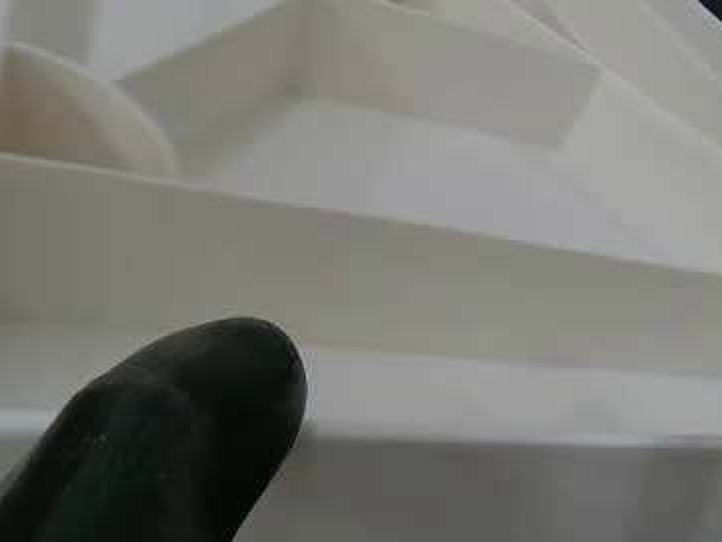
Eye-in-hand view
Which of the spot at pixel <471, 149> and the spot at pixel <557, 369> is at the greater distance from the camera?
It's the spot at pixel <471, 149>.
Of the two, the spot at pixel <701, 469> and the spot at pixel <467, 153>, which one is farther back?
It would be the spot at pixel <467, 153>.
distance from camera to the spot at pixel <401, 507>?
0.114 m from the camera.
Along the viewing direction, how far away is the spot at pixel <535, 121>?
0.256 m or so.
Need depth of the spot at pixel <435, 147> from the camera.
The camera is 0.238 m from the spot at pixel <435, 147>.
